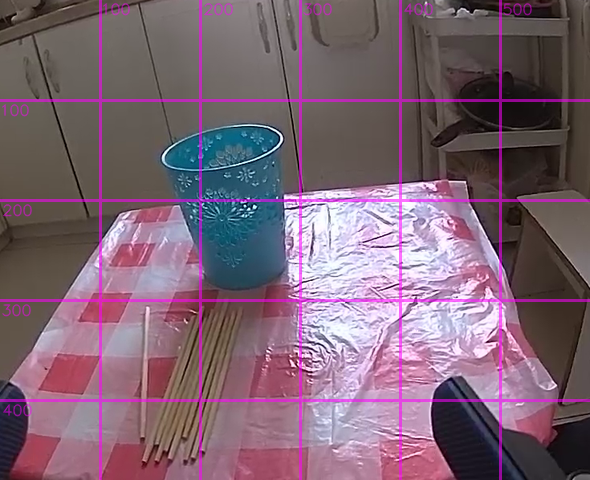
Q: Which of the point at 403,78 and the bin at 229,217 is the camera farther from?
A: the point at 403,78
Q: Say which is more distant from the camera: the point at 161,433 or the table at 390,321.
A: the table at 390,321
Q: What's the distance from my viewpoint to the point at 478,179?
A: 118.5 cm
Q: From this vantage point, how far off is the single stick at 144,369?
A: 45.7 cm
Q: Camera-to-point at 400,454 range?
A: 34.3 cm
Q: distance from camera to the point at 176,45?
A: 128.6 cm
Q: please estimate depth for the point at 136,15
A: 124.0 cm
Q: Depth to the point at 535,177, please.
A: 121.2 cm
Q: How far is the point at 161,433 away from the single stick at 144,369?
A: 8.7 cm
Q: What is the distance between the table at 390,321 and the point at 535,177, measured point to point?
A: 94.7 cm
